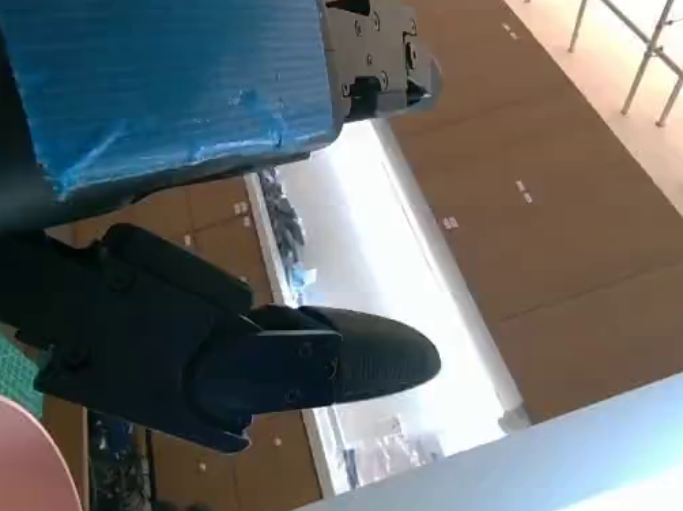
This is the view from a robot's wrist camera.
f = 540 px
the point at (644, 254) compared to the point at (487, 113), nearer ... the point at (644, 254)
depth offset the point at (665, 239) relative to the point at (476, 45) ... -77 cm
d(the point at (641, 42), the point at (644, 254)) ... 171 cm
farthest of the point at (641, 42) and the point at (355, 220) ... the point at (641, 42)
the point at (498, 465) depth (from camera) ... 91 cm
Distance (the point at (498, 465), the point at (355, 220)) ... 162 cm
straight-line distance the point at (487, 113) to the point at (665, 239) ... 92 cm
